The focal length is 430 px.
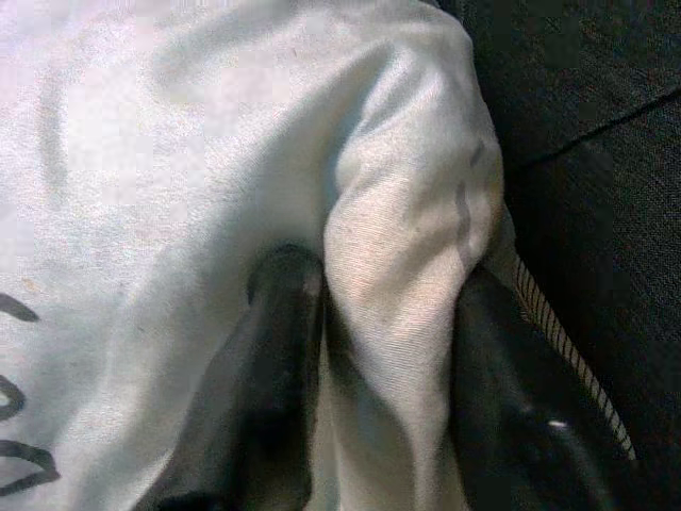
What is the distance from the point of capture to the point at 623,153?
0.209m

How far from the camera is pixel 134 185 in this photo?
3.59 inches

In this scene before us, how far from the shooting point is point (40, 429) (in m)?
0.102

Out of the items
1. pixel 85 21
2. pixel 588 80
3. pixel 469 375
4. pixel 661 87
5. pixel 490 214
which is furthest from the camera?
pixel 588 80

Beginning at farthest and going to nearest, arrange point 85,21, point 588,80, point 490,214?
point 588,80 → point 85,21 → point 490,214

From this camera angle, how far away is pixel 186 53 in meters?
0.103

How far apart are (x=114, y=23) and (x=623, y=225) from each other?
229 mm

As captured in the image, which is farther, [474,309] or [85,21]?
[85,21]

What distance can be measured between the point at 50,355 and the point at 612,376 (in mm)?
258

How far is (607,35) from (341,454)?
8.97 inches

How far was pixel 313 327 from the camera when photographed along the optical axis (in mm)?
73

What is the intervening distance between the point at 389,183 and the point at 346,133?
1.8 centimetres

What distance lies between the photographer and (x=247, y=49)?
10.4cm

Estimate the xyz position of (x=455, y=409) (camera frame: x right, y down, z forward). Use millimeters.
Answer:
(20, 26, 74)

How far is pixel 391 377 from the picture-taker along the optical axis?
7.7cm

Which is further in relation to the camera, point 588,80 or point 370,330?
point 588,80

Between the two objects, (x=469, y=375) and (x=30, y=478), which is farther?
(x=30, y=478)

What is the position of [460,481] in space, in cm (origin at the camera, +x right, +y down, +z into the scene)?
(2.1, 3.9, 7.4)

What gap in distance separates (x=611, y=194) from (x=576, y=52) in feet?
0.256

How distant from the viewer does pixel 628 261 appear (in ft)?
0.708

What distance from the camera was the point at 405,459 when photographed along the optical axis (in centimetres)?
7.9

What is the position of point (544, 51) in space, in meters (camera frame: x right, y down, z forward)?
(0.120, -0.119, 0.253)

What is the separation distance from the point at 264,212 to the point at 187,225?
0.015 m
